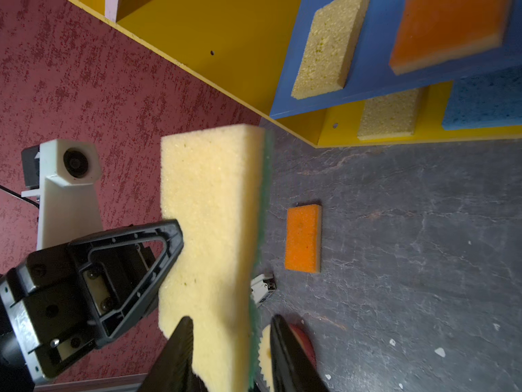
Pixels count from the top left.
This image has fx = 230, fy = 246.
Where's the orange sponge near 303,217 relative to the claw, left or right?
Right for the orange sponge near 303,217.

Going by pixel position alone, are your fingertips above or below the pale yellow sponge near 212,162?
In the frame, the fingertips are below the pale yellow sponge near 212,162.

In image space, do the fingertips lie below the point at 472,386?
No.

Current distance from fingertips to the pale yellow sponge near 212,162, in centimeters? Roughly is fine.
7 centimeters, roughly.

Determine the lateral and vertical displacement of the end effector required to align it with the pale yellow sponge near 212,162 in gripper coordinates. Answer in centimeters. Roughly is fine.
Move 1 centimeter to the left and 6 centimeters up.

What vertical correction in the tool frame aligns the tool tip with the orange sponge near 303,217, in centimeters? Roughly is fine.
The TCP, moving up or down in the gripper's own frame to center on the orange sponge near 303,217, needs to go 14 centimeters down.

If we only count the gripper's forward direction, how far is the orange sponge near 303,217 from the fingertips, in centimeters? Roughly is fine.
32 centimeters or so.

